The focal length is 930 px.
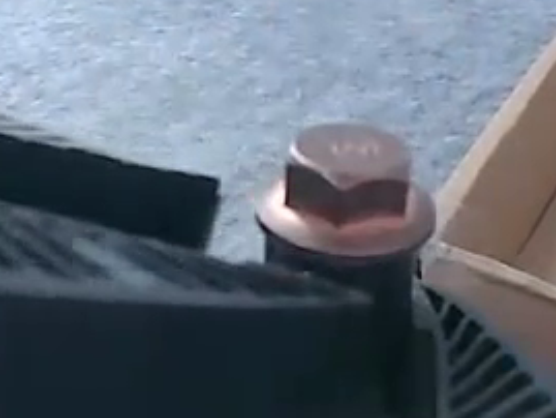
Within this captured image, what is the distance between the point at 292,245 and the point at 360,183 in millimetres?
11

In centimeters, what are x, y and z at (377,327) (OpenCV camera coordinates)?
(1.2, 1.4, 11.3)

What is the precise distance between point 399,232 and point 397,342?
1.5 cm

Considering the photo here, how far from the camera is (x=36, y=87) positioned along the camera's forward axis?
376 millimetres

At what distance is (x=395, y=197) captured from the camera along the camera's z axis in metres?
0.11

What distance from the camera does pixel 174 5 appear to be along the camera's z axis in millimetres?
429

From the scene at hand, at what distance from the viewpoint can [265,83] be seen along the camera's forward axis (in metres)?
0.35

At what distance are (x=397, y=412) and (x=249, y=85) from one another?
0.25 m

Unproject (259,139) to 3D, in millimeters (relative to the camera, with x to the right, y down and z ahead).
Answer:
(-6, -24, 320)

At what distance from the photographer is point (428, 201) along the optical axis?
0.11 meters

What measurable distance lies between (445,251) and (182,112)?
0.17 metres

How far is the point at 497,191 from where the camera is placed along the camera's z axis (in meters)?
0.22

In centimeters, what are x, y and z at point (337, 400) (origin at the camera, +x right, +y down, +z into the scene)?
(0.7, 2.3, 11.6)

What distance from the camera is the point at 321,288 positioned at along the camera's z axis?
0.354 feet

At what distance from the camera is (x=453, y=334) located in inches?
4.33

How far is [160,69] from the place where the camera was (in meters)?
0.38
